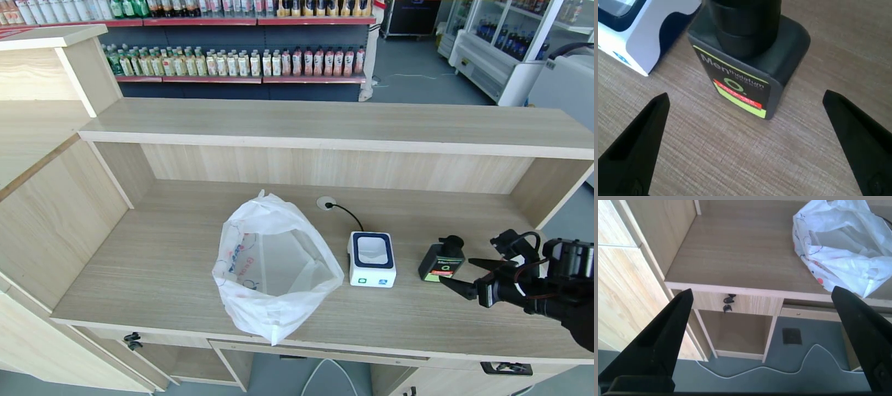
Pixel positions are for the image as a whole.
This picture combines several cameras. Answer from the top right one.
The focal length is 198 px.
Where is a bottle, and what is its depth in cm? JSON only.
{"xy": [746, 54], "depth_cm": 9.2}
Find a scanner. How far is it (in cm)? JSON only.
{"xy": [623, 24], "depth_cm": 16.8}
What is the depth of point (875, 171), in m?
0.078
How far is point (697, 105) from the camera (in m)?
0.203
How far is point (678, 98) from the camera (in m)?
0.207
